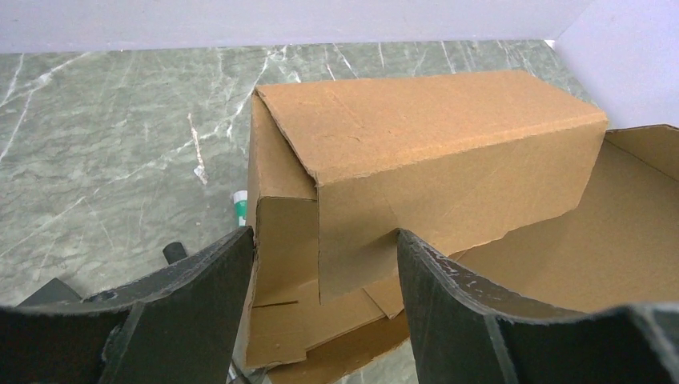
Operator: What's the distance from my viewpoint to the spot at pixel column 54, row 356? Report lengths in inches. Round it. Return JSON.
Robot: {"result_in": 2}
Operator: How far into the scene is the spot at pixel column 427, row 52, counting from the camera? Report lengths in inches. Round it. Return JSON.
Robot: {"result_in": 26}
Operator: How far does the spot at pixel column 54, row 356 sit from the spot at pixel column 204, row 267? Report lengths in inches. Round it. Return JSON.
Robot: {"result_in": 2}
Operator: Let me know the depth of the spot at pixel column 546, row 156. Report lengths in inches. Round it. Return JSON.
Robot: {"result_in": 7}
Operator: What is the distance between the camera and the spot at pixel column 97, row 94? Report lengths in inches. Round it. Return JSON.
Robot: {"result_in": 16}
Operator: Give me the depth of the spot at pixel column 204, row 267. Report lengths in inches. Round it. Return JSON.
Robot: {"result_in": 4}
